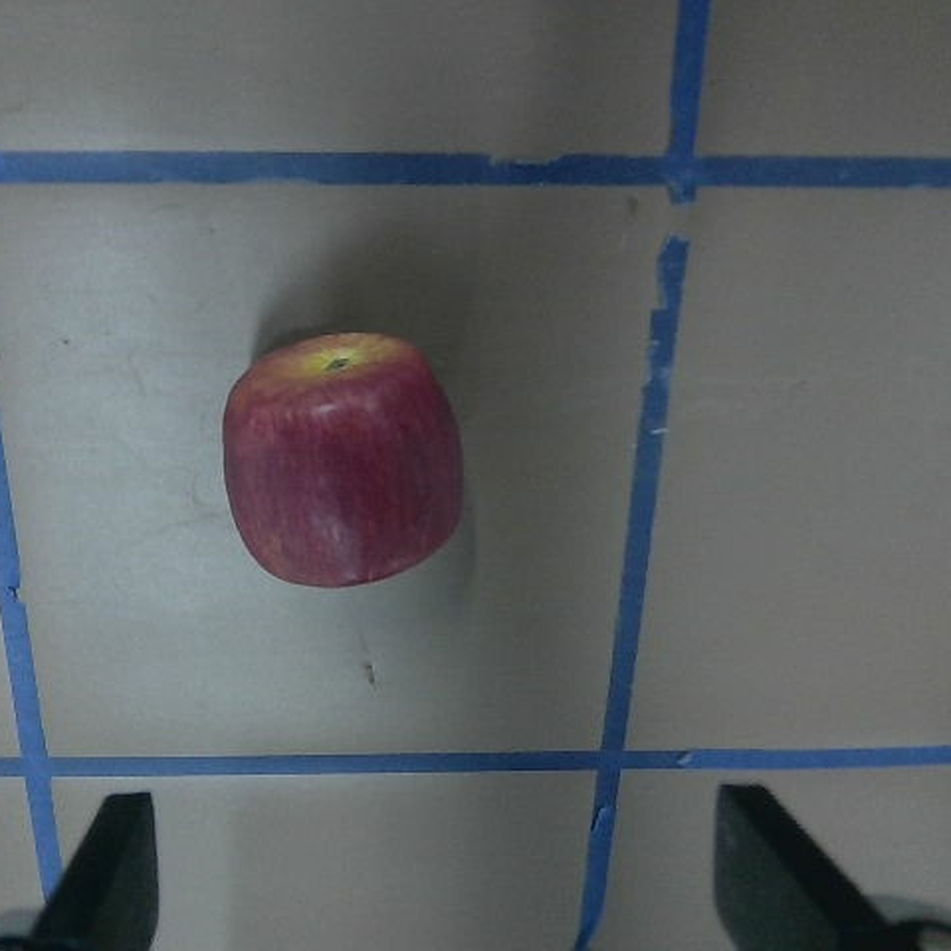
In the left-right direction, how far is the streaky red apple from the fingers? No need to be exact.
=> 18 millimeters to the left
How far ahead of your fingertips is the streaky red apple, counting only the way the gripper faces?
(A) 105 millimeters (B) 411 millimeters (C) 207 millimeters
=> (A)
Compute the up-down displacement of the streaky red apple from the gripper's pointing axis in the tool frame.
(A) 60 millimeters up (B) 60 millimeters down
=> (A)
